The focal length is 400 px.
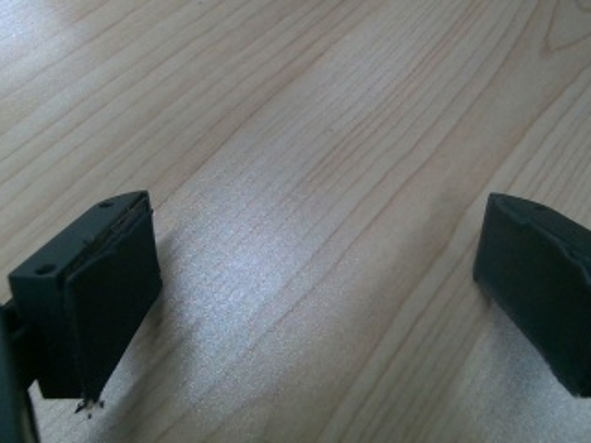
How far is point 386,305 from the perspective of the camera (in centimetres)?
10.0

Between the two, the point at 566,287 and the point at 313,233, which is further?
the point at 313,233

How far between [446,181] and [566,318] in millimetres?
55

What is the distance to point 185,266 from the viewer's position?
0.10 metres

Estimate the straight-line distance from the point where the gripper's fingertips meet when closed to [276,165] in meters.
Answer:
0.02

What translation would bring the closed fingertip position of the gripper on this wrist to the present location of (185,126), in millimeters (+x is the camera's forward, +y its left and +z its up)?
(9, 42, 31)

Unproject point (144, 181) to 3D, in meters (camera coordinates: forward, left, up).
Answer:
(0.113, 0.042, 0.011)

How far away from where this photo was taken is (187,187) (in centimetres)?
11.2

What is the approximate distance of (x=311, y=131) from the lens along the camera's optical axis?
12.1 centimetres

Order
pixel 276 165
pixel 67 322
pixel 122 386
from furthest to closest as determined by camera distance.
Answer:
pixel 276 165
pixel 122 386
pixel 67 322

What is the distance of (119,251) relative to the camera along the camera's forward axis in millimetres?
75

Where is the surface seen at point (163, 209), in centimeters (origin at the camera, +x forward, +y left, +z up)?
(10.9, 3.6, 0.3)

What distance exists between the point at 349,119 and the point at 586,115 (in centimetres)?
7.5

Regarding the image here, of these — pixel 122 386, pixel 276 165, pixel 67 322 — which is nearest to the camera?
pixel 67 322

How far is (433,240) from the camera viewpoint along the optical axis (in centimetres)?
10.8

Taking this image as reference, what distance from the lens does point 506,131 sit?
12.3cm

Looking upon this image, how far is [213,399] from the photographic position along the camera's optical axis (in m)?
0.09

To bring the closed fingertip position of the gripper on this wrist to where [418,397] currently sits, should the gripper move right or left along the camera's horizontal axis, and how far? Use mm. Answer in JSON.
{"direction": "right", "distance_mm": 19}

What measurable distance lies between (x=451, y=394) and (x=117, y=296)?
0.08 meters

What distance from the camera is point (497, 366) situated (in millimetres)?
95

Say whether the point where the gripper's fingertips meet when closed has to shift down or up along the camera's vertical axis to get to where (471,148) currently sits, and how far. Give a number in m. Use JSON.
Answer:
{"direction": "up", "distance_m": 0.024}

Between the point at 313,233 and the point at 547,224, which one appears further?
the point at 313,233

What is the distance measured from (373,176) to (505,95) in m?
0.05

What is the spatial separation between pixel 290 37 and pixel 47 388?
0.12 meters

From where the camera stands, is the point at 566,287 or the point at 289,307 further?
the point at 289,307

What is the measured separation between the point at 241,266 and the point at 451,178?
65mm

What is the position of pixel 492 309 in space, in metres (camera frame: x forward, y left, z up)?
(0.100, -0.049, -0.022)
